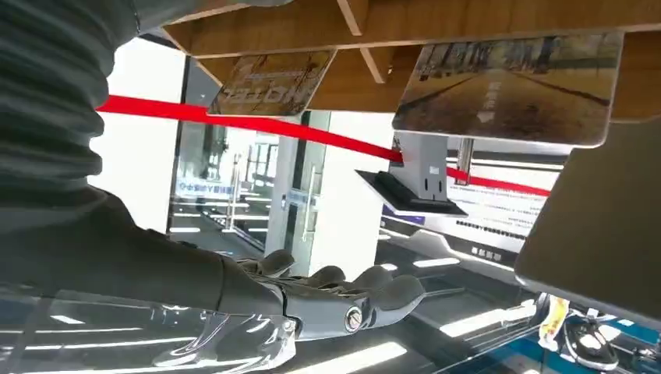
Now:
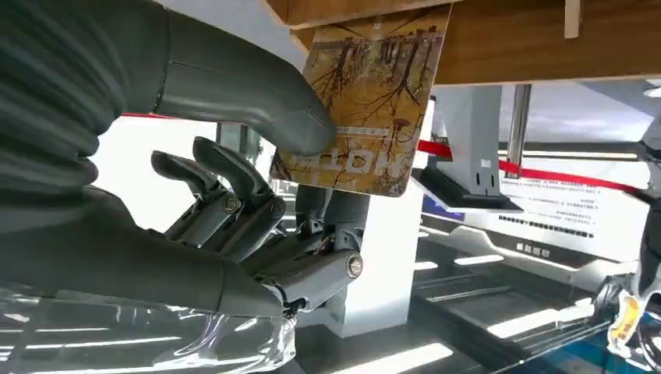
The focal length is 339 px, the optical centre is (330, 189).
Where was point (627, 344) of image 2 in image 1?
[554, 338]
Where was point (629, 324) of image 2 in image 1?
[557, 320]
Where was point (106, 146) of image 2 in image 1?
hidden
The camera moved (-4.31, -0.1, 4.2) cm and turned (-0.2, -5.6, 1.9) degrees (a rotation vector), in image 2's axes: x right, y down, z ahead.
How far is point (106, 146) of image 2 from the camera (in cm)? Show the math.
Match in image 1: hidden, so can't triangulate
Estimated depth ≈ 269.5 cm
